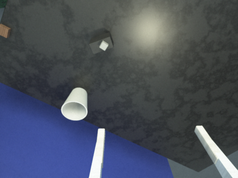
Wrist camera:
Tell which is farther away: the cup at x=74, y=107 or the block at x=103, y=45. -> The cup
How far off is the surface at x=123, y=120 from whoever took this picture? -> 64.5 cm
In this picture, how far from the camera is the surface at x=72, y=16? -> 41.5 cm
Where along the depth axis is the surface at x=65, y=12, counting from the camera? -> 40.9 cm
